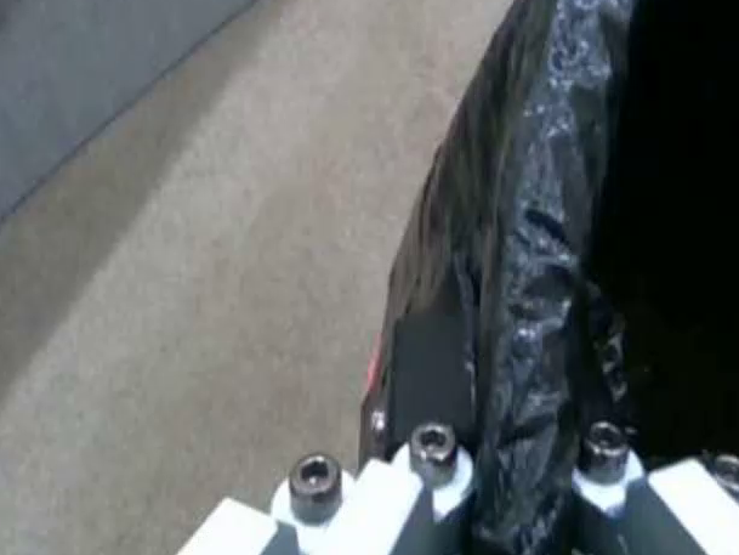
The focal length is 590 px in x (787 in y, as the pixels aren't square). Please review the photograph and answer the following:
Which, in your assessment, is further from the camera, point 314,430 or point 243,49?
point 243,49

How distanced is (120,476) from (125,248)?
0.169 meters

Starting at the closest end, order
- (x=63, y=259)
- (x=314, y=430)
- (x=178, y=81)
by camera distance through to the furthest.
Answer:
(x=314, y=430) → (x=63, y=259) → (x=178, y=81)

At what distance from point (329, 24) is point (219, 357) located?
1.129 ft

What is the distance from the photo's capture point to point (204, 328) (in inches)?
20.99

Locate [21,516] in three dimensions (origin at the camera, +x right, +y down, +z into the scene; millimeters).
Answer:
(-260, 135, 463)

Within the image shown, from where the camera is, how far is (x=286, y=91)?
0.662 meters

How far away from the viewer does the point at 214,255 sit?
56.7cm

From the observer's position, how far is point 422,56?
2.267ft

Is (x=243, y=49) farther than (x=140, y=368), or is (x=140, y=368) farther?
(x=243, y=49)

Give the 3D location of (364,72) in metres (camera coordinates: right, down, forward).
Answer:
(-0.004, -0.173, 0.677)

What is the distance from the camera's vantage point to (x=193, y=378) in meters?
0.512

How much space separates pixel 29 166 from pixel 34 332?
123 mm

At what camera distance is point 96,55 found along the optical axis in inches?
23.04

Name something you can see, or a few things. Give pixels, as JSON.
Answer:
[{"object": "trash bin", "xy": [572, 231]}]

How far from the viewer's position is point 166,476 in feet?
1.562

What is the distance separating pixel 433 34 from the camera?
70.6cm

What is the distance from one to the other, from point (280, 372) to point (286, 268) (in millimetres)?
81
